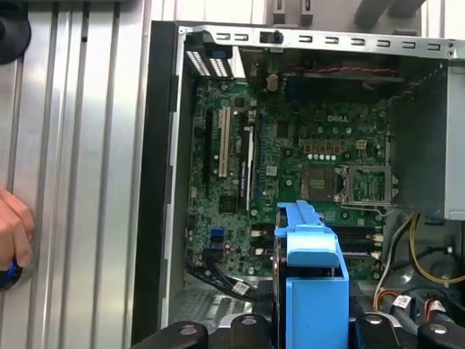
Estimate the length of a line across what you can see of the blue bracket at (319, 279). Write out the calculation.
True size ≈ 2.1 cm
Opposite edges: (286, 282), (348, 277)
Size in pixels = √((348 - 286)² + (282 - 277)²) = 62 px
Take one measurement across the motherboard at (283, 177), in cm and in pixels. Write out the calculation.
True size ≈ 24.5 cm
Opposite edges: (192, 172), (392, 183)
Size in pixels = √((392 - 192)² + (183 - 172)²) = 200 px
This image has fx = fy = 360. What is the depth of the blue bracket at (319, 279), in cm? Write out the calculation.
Depth = focal length · true size / size in pixels = 360 · 2.1 / 62 = 12.2 cm
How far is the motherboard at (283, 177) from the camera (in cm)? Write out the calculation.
Depth = focal length · true size / size in pixels = 360 · 24.5 / 200 = 44.1 cm
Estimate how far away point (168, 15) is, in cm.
47.0
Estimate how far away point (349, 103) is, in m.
0.409
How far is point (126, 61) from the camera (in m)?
0.464
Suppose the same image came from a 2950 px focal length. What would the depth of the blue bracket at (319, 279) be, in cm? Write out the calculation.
Depth = focal length · true size / size in pixels = 2950 · 2.1 / 62 = 99.9 cm
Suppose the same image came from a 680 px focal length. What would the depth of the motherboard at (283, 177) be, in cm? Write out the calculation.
Depth = focal length · true size / size in pixels = 680 · 24.5 / 200 = 83.3 cm
